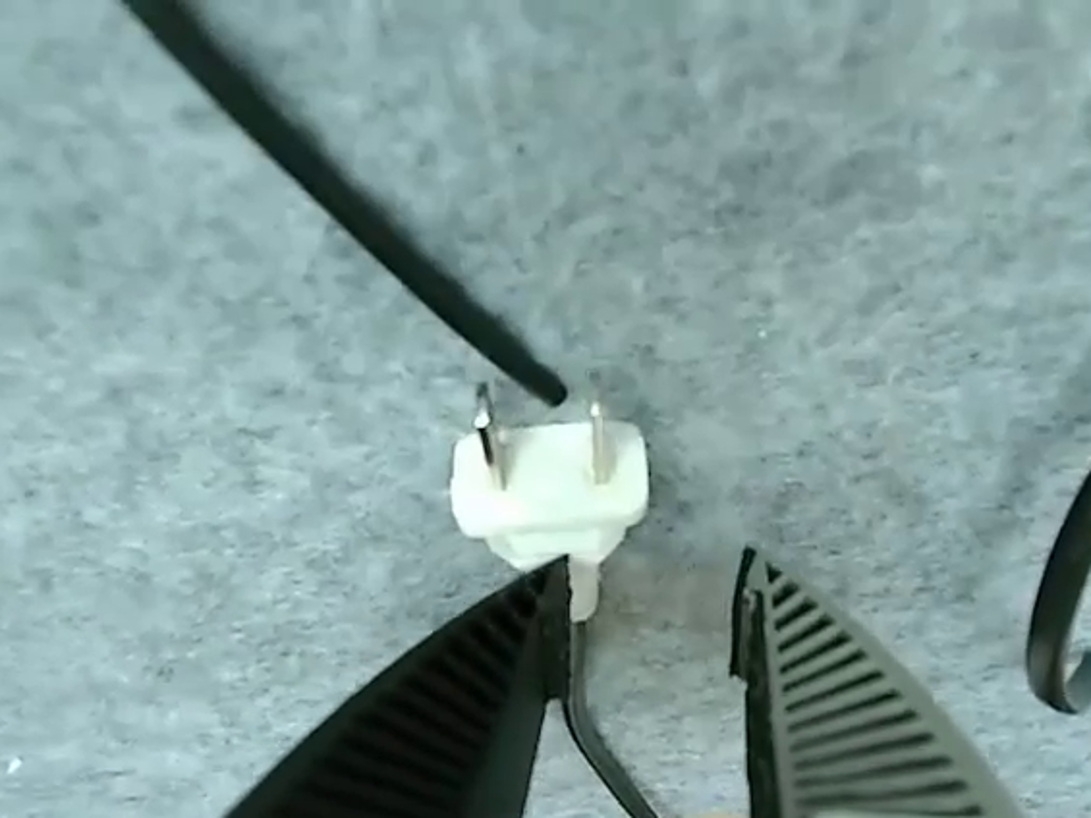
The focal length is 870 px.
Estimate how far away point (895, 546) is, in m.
0.137
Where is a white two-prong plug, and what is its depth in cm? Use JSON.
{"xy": [547, 492], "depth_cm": 10.9}
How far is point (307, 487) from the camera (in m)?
0.115
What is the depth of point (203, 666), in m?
0.149
